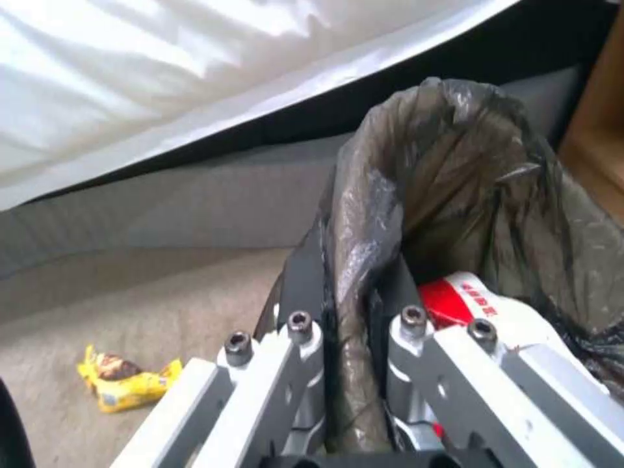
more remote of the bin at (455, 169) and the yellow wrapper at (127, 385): The yellow wrapper.
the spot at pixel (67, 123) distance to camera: 18.1 in.
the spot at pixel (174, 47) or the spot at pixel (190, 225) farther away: The spot at pixel (190, 225).
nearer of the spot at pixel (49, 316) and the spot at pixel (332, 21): The spot at pixel (332, 21).
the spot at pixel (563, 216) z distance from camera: 7.7 in.
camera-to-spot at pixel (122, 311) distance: 27.5 in.
